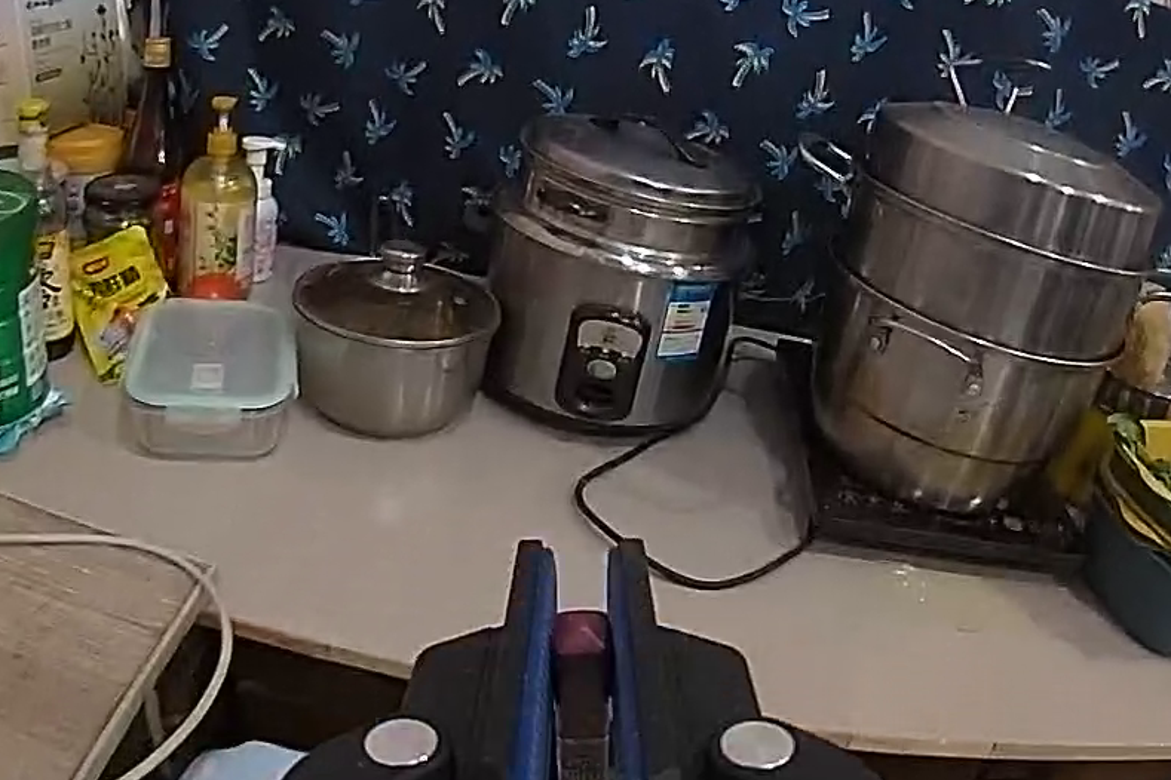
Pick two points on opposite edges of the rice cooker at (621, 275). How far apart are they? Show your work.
Actual size ≈ 22.4 cm
Edge pixels: (492, 254), (735, 294)
Size in the image = √((735 − 492)² + (294 − 254)²) = 246 px
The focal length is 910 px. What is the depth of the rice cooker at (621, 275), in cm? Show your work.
Depth = focal length × actual size ÷ size in the image = 910 × 22.4 ÷ 246 = 82.9 cm
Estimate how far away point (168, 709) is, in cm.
50.4
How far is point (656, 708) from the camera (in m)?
0.08
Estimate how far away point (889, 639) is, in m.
0.66
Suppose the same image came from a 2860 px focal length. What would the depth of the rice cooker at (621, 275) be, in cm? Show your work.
Depth = focal length × actual size ÷ size in the image = 2860 × 22.4 ÷ 246 = 260.4 cm
